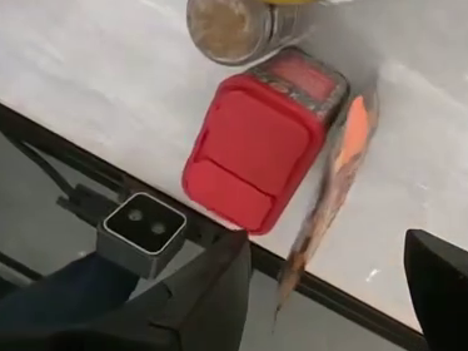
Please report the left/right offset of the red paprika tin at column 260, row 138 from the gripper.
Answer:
2.4 centimeters to the left.
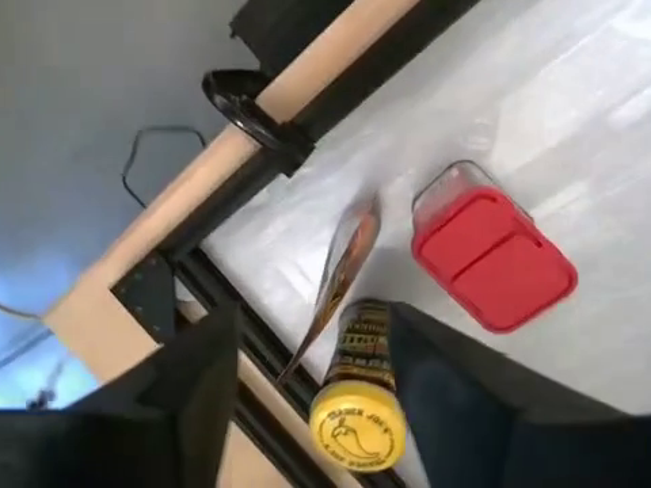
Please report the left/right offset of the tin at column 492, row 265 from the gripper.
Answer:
8.6 centimeters to the right.
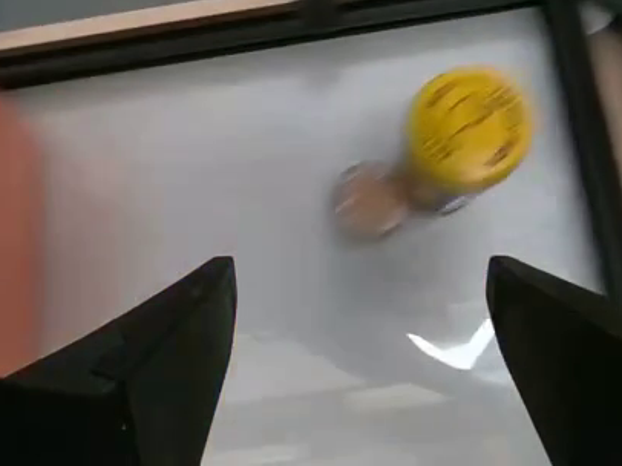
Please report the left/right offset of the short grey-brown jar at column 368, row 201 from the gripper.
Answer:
1.4 centimeters to the right.
